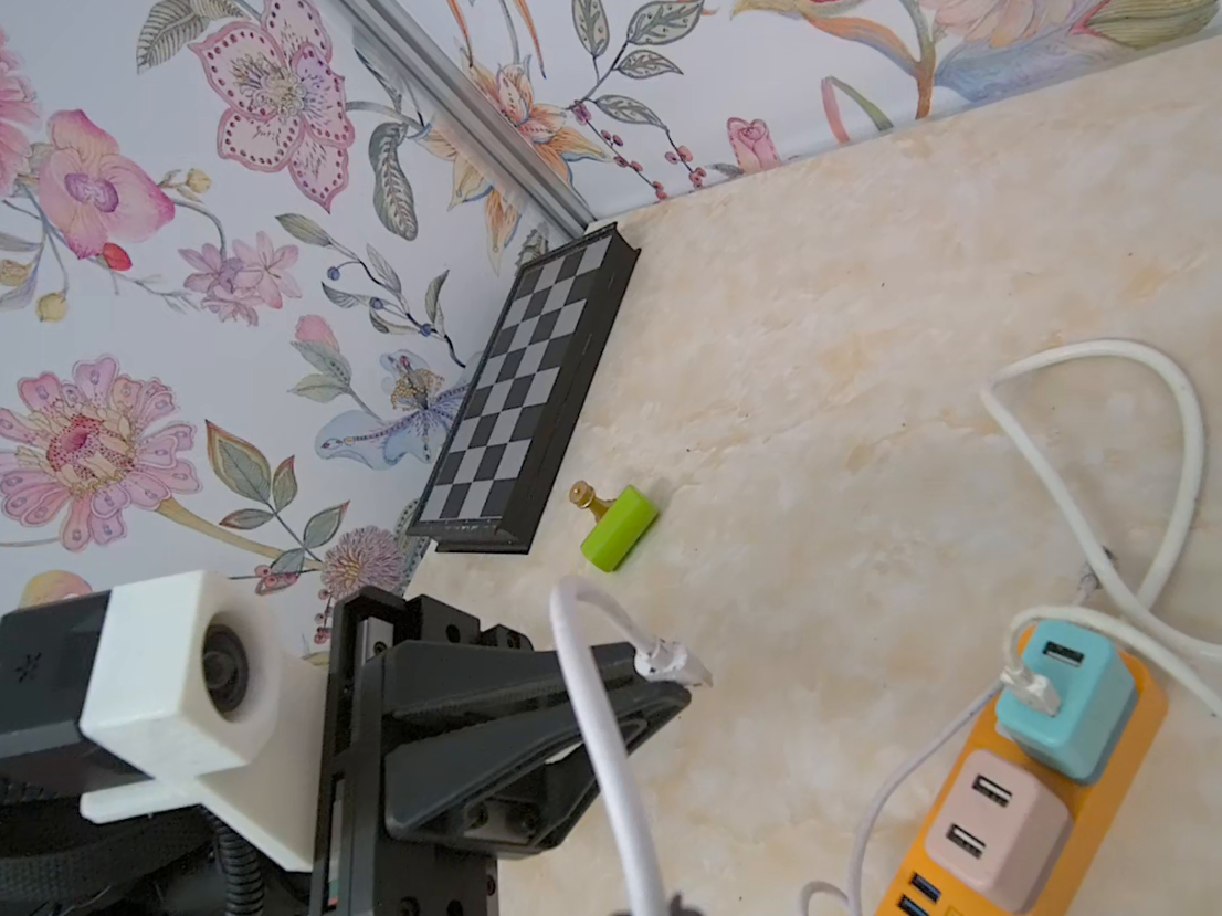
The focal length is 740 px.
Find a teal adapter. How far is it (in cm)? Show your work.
Location: (1062, 715)
Edges: (1037, 760), (1100, 635)
Apparent size = sqrt((1100 - 1037)^2 + (760 - 635)^2) = 140 px
Real size: about 4.5 cm
Distance from the camera = focal length * real size / apparent size = 740 * 4.5 / 140 = 23.8 cm
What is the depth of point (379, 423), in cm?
78.7
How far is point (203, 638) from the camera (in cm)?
14.3
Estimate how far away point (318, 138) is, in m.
0.714
